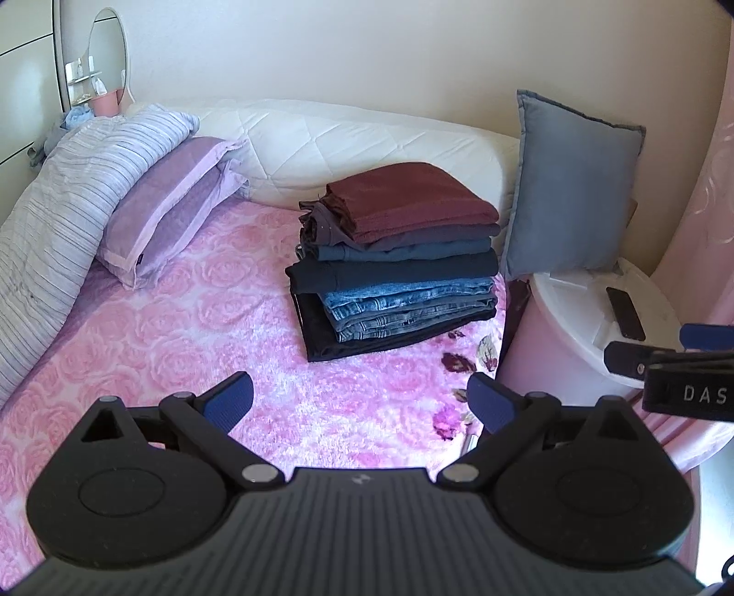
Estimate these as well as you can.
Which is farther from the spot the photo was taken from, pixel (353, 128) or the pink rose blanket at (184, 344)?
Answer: pixel (353, 128)
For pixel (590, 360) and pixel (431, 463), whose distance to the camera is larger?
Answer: pixel (590, 360)
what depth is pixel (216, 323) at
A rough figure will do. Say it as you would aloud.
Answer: twenty-four inches
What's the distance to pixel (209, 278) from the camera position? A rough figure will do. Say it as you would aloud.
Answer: twenty-eight inches
